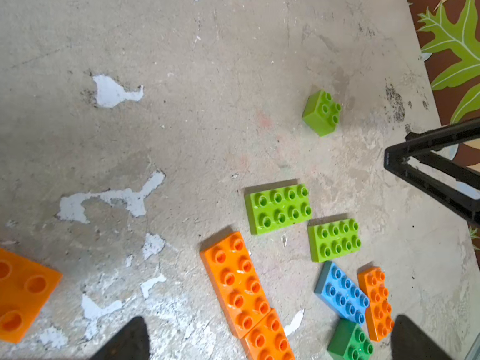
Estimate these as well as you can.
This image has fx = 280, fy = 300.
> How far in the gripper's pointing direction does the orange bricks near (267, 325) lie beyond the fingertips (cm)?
7.8 centimetres
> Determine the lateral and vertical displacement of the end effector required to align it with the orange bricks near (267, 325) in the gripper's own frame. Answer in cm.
left by 0.3 centimetres, down by 10.3 centimetres
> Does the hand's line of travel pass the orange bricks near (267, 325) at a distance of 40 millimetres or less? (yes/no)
no
